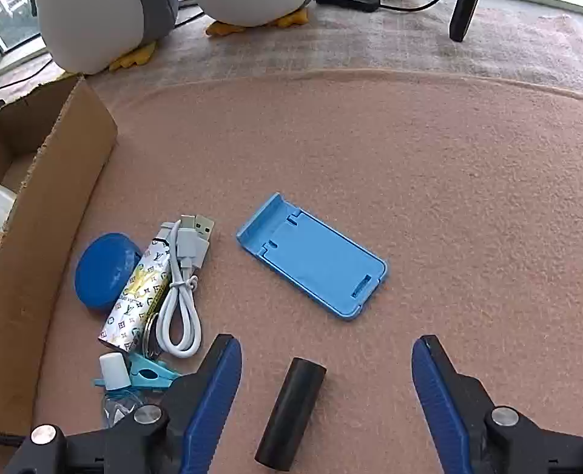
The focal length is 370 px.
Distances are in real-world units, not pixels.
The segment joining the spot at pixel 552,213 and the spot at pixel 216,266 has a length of 7.8 in.
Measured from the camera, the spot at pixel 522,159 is 8.0 in away.
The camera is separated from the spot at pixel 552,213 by 7.1 in.
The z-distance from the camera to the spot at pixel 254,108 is 10.4 in.
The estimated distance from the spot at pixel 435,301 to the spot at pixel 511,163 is 4.2 in.
